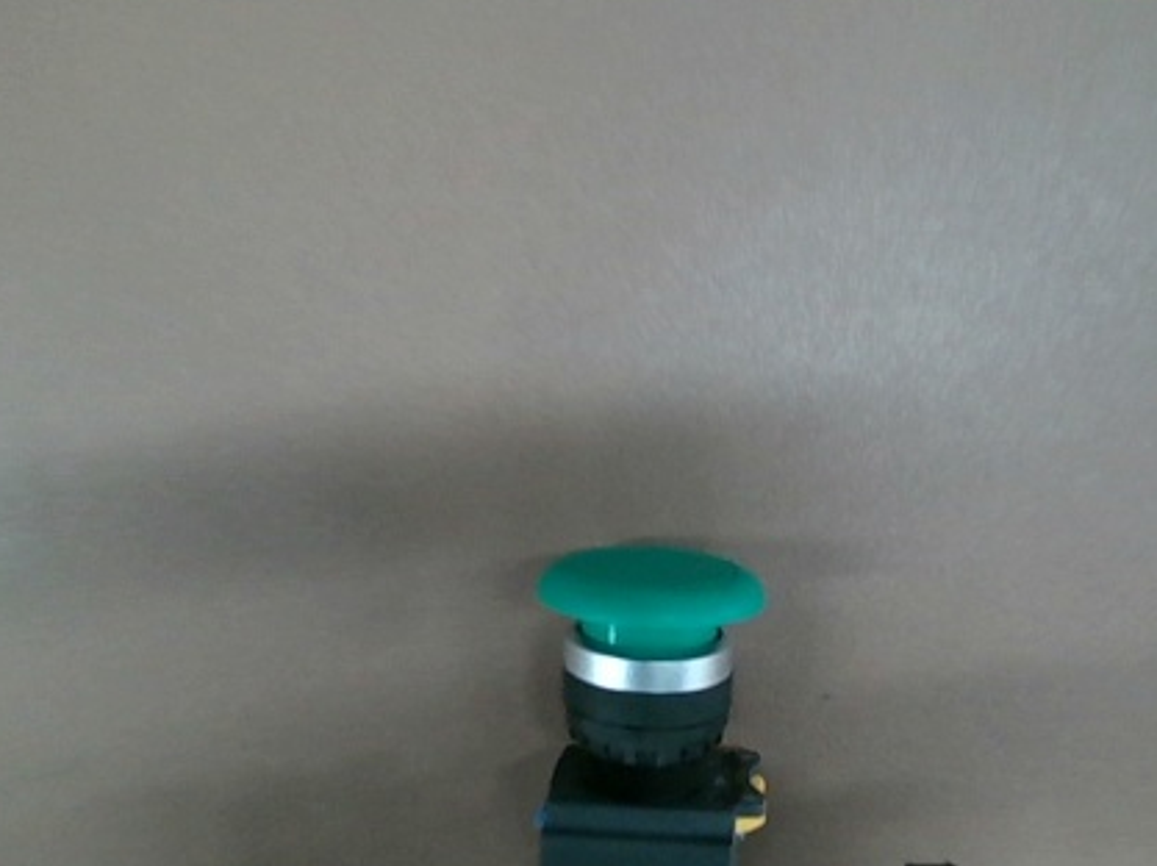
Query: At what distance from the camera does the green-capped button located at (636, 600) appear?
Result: Close to 0.174 metres.
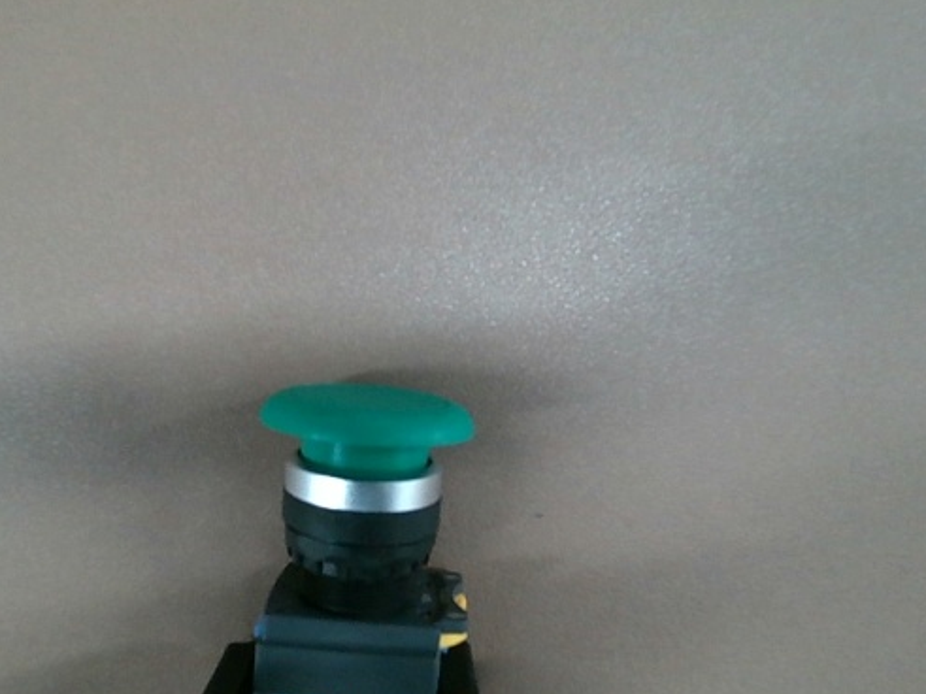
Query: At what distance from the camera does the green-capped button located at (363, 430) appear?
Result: Close to 0.125 metres.
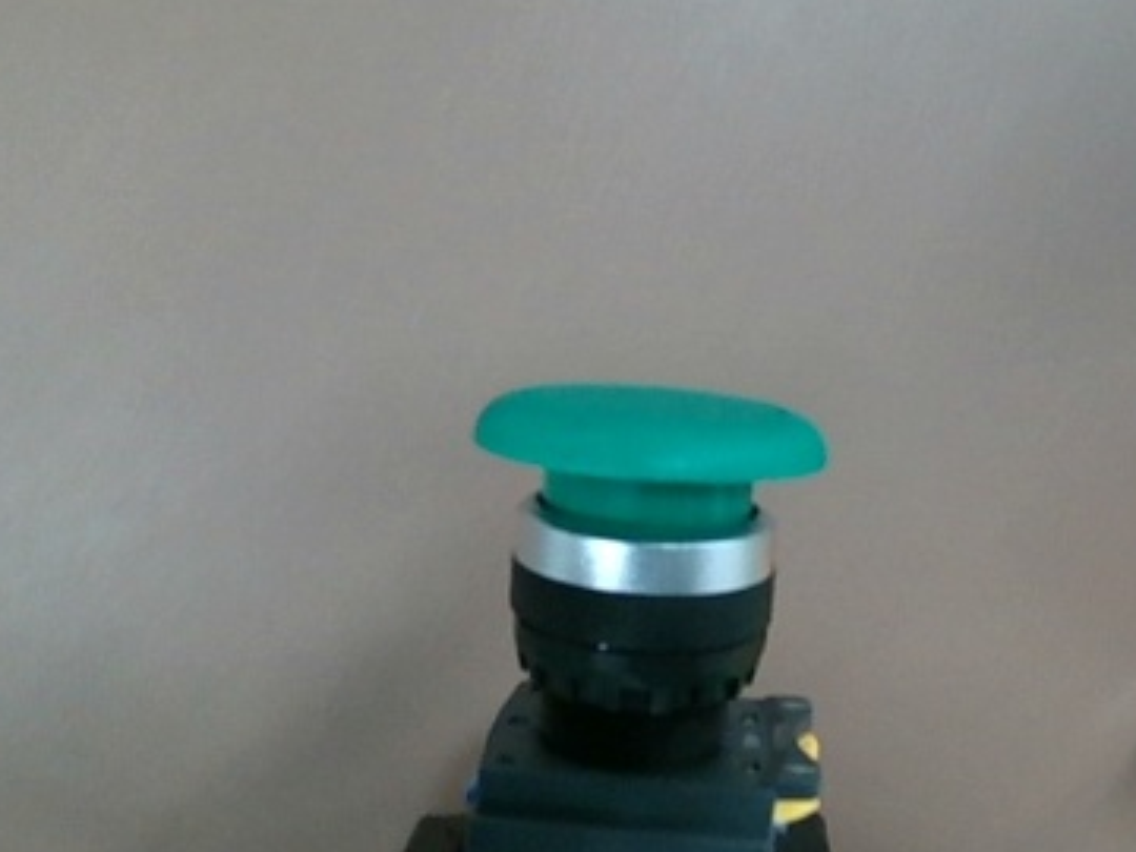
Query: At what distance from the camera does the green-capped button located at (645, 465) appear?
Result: Close to 0.137 metres.
